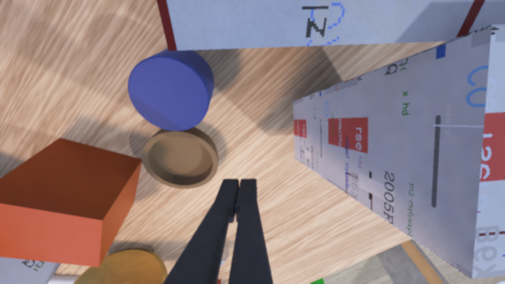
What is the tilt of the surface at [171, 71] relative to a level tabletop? About 0 degrees
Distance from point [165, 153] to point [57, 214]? About 6.3cm
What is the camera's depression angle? About 57 degrees
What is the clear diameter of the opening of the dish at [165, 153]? About 4.4cm
